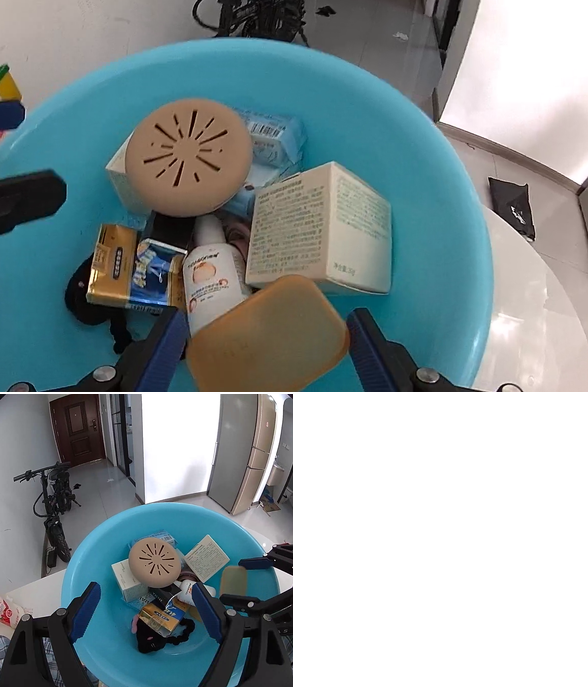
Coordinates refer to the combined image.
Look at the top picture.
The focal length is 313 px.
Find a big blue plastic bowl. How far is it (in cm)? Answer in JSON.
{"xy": [443, 176], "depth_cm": 13.6}
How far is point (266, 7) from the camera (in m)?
1.234
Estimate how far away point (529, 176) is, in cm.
113.0
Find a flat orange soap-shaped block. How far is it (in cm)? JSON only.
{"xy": [267, 348], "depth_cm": 10.9}
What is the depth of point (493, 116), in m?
1.071
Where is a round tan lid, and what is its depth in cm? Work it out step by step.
Position in the image: (188, 156)
Edge pixels: (127, 181), (250, 134)
Apparent size = √((250 - 127)² + (181 - 134)²) = 132 px
True size ≈ 8.1 cm
Distance = focal length · true size / apparent size = 313 · 8.1 / 132 = 19.2 cm
